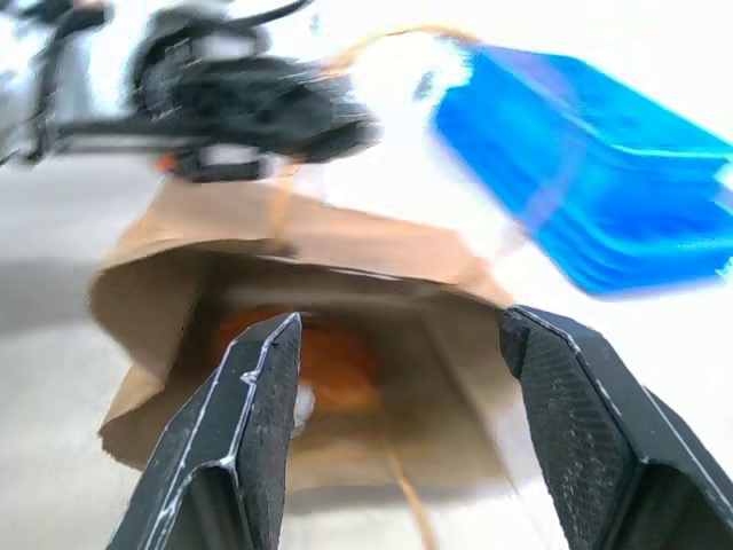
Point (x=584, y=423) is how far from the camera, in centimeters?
6.7 centimeters or so.

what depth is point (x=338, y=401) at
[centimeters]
I'd say 23.7 centimeters.

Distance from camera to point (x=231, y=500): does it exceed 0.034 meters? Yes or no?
yes

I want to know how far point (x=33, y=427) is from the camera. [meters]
Depth: 0.219 meters.

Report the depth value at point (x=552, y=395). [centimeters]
That's 7.8 centimeters.

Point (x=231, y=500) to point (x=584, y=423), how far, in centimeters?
It's about 5.2 centimeters.

